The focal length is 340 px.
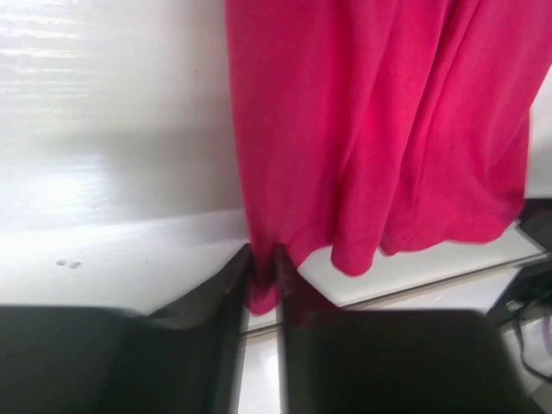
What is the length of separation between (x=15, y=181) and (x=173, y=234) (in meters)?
0.063

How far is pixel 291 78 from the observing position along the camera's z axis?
0.130 metres

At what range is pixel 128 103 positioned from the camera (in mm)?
120

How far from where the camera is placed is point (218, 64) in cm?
12.4

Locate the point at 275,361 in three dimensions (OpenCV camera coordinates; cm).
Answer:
(0.0, 11.0, 24.5)

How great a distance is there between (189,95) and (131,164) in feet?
0.116

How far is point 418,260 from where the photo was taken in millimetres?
251

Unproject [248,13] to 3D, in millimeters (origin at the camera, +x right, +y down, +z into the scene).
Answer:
(-9, -66, 113)

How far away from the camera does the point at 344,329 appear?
3.3 cm

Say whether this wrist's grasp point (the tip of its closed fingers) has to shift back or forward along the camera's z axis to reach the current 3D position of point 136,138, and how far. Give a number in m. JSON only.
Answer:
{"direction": "back", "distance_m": 0.022}

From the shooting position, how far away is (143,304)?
17.6 cm

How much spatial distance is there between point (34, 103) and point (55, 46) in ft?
0.066

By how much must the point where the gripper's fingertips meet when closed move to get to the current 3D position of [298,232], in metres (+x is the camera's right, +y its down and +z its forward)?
(0.018, -0.005, 0.021)

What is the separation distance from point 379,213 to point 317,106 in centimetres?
6.3

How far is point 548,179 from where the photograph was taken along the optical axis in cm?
25.4

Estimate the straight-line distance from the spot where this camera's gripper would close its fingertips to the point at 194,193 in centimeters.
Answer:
3.8

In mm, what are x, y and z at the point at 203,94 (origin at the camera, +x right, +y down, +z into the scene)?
(-27, -44, 128)

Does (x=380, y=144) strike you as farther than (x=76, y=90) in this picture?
Yes

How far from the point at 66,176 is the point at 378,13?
0.130 metres

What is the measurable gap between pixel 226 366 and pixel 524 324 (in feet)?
1.518

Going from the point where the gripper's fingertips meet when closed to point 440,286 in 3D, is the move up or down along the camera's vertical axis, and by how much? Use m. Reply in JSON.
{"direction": "down", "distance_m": 0.047}

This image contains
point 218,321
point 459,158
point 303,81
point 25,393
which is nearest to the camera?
point 25,393

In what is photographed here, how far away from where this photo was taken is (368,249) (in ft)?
0.589

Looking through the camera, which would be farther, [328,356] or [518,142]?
[518,142]

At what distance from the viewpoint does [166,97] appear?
12.4cm

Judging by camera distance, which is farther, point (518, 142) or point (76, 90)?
point (518, 142)

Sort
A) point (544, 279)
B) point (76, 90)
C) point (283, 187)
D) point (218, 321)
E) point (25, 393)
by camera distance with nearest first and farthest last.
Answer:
point (25, 393)
point (218, 321)
point (76, 90)
point (283, 187)
point (544, 279)
